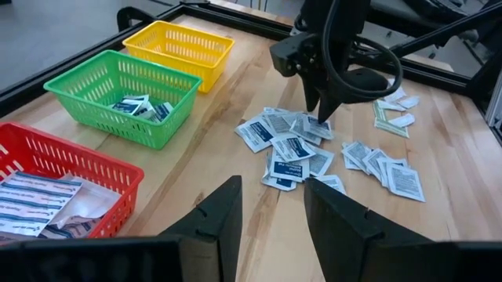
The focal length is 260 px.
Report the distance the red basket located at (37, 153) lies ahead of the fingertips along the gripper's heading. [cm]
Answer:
Close to 13.9 cm.
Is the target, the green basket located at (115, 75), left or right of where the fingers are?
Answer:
From what I can see, left.
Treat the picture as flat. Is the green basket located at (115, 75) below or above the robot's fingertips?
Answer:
The green basket located at (115, 75) appears above the robot's fingertips in the picture.
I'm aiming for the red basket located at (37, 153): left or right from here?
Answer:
It's left for the red basket located at (37, 153).
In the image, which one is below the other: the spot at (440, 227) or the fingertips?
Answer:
The spot at (440, 227) appears below the fingertips in the image.
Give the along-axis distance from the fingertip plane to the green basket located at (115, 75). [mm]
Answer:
Approximately 293 mm.
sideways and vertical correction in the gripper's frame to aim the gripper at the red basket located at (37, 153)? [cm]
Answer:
You'd move 23.0 cm left and 4.2 cm down.
